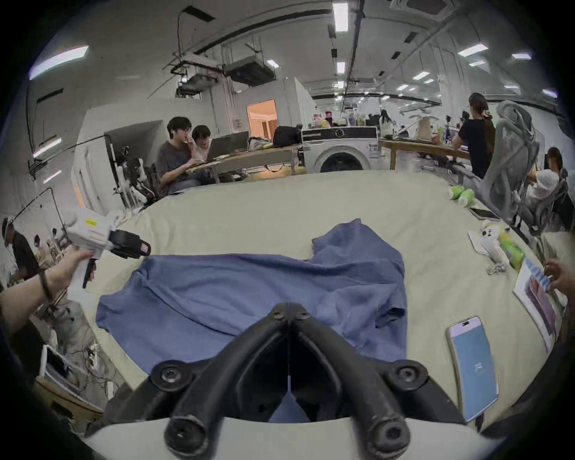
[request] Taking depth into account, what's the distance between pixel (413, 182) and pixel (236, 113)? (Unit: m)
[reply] about 6.602 m
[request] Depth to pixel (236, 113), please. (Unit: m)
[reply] about 5.201 m
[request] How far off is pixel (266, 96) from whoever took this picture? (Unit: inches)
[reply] about 189.7 in
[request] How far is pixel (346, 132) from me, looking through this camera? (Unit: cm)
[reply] about 107.8 cm
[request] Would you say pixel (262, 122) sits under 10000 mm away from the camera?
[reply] yes
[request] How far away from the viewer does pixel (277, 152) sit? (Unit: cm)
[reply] about 114.5 cm
